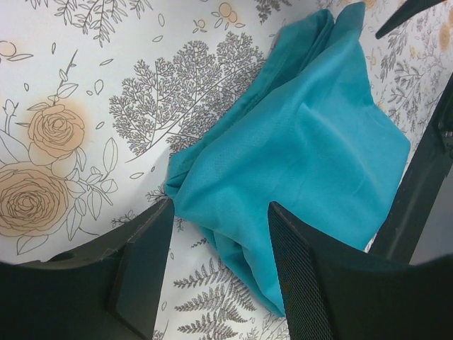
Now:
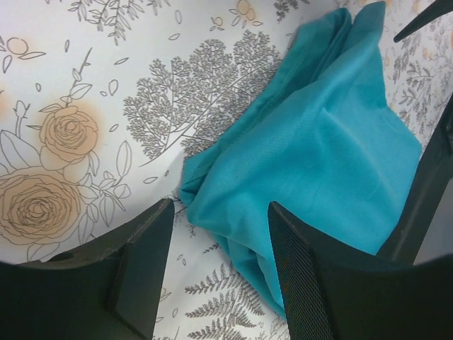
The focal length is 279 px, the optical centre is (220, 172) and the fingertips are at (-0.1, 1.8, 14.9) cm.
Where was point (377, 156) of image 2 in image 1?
[363, 152]
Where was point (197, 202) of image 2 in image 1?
[181, 196]
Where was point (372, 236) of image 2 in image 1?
[360, 231]
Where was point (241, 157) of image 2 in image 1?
[222, 151]
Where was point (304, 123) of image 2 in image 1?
[283, 118]
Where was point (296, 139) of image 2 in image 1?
[276, 133]
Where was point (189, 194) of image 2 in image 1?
[174, 189]
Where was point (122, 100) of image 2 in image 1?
[108, 99]
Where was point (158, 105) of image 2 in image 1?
[143, 103]
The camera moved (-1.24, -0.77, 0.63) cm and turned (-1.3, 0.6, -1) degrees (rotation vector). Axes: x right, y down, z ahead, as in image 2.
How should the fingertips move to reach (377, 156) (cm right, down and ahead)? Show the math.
In image 1: (363, 152)
Lens distortion: small
Corrected for the turn = (363, 152) rotated by (1.3, -0.6, 1) degrees = (360, 148)
Parallax in x = 360 - 377 = -17 px
Pixels from centre = 360 - 220 = 140 px
Depth = (focal length * move right - pixels from centre * move ahead) / parallax = (279 * (-1.24) - 140 * 0.63) / (-17) = (-345.96 - 88.2) / (-17) = -434.16 / (-17) = 25.5 cm
Right of the camera ≈ 14.5 cm
Down from the camera ≈ -1.5 cm
From the fingertips = (right, down, depth) - fingertips = (14.5, -1.5, 25.5) - (-0.1, 1.8, 14.9) = (14.6, -3.3, 10.6) cm
Would the fingertips close on that exact spot? no
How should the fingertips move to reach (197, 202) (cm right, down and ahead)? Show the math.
In image 1: (181, 196)
Lens distortion: small
Corrected for the turn = (181, 196) rotated by (1.3, -0.6, 1) degrees = (178, 189)
Parallax in x = 178 - 197 = -19 px
Pixels from centre = 178 - 220 = -42 px
Depth = (focal length * move right - pixels from centre * move ahead) / parallax = (279 * (-1.24) - (-42) * 0.63) / (-19) = (-345.96 - (-26.46)) / (-19) = -319.5 / (-19) = 16.8 cm
Right of the camera = (x - centre x) * depth / focal length = (197 - 220) * 16.8 / 279 = -1.4 cm
Down from the camera = (y - centre y) * depth / focal length = (202 - 172) * 16.8 / 279 = 1.8 cm
From the fingertips = (right, down, depth) - fingertips = (-1.4, 1.8, 16.8) - (-0.1, 1.8, 14.9) = (-1.3, 0.0, 1.9) cm
Would the fingertips close on that exact spot? maybe
